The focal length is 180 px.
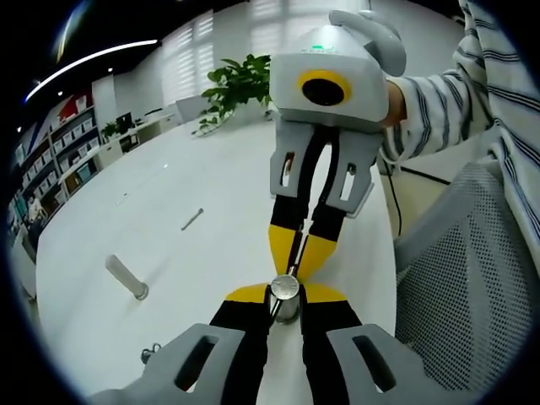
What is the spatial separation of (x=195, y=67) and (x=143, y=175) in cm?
317.2

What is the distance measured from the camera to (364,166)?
113mm

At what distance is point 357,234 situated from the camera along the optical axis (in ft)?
0.76

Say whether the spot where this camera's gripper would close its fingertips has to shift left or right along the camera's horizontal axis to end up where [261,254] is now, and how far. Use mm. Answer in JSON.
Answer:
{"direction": "left", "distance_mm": 29}

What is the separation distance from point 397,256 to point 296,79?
242mm

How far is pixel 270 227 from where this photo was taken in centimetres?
13.2

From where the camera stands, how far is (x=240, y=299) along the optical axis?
0.09 metres

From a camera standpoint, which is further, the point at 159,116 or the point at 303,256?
the point at 159,116

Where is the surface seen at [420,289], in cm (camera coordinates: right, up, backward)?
(17.0, -10.1, -15.2)

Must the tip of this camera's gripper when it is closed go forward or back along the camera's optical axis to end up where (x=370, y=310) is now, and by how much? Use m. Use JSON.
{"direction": "forward", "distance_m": 0.032}

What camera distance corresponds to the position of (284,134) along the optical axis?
0.13 meters

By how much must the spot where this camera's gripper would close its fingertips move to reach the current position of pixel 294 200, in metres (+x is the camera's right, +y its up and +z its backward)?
(0.005, 0.063, -0.011)

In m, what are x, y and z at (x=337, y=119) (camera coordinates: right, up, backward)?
(0.035, 0.056, -0.101)

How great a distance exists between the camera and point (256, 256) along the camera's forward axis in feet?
0.69

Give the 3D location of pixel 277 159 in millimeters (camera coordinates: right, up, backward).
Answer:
(-4, 35, -131)

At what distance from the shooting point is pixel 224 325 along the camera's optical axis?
6.2 cm

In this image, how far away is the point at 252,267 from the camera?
197mm

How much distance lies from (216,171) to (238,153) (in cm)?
11.2

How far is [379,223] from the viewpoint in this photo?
24.7cm

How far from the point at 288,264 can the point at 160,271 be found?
0.18 metres

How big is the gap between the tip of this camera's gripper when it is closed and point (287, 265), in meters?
0.02

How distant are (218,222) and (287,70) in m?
0.23

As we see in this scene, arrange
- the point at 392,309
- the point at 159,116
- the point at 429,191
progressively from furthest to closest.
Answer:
the point at 159,116
the point at 429,191
the point at 392,309

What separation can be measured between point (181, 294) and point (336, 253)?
192 mm

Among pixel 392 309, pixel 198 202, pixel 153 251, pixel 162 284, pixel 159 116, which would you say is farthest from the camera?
pixel 159 116

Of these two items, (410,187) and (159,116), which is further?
(159,116)

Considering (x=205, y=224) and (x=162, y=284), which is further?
(x=205, y=224)
